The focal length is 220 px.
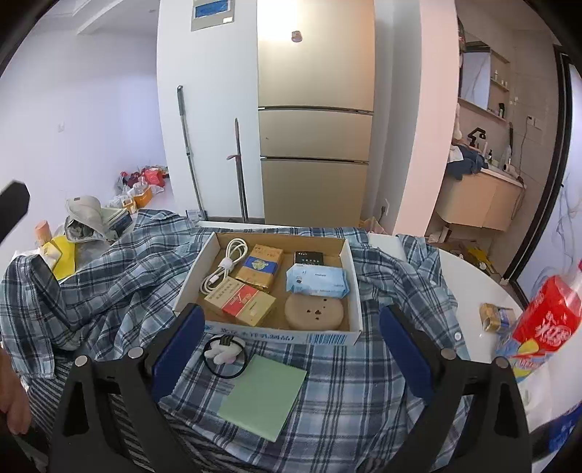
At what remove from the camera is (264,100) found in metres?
0.846

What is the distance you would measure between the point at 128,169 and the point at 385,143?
10.016 feet

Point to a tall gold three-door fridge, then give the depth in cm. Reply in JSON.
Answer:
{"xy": [315, 109], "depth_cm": 85.3}

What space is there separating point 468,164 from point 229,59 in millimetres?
1615

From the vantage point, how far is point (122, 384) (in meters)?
0.044

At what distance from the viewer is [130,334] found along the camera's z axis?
237 mm

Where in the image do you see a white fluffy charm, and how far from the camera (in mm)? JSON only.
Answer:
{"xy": [223, 355], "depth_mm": 224}

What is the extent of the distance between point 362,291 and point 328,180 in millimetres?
807

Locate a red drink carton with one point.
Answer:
(547, 315)

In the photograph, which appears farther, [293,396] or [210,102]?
[210,102]

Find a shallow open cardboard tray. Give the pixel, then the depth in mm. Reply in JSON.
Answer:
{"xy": [355, 291], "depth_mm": 288}

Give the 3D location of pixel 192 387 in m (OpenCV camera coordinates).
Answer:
(-0.117, 0.173, 0.207)

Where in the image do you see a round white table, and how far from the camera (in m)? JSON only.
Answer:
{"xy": [469, 287], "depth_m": 0.330}

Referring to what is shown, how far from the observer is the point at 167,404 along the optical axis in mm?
178

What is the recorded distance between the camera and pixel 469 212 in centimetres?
109.5

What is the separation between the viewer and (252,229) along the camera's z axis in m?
0.478

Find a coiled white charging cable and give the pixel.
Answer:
(226,267)

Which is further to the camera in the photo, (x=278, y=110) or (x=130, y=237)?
(x=278, y=110)

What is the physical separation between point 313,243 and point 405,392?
0.914 ft

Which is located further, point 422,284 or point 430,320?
point 422,284

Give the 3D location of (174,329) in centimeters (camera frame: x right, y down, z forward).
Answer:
(-4.8, 3.6, 7.8)

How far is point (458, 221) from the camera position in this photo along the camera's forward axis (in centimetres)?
115.7

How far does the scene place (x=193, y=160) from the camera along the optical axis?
1.552m
